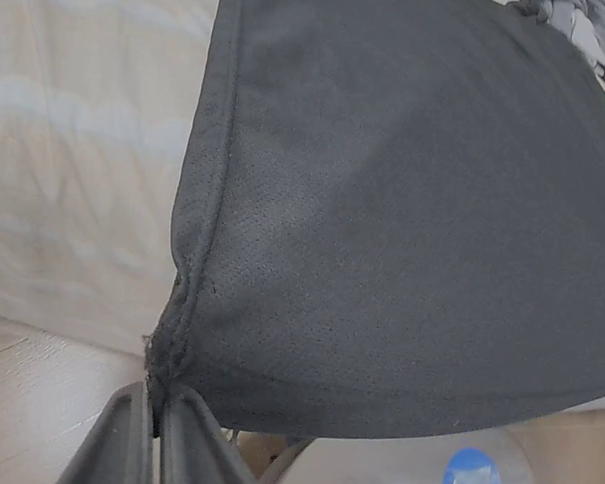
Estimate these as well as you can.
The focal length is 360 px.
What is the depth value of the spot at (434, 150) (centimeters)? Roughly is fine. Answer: 20
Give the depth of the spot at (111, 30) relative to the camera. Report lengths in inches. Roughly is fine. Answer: 6
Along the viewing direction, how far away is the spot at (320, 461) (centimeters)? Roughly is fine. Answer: 31
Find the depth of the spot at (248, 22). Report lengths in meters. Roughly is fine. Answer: 0.17
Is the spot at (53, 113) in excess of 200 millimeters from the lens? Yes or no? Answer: no
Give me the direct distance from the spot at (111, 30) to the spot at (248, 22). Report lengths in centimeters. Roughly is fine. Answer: 7
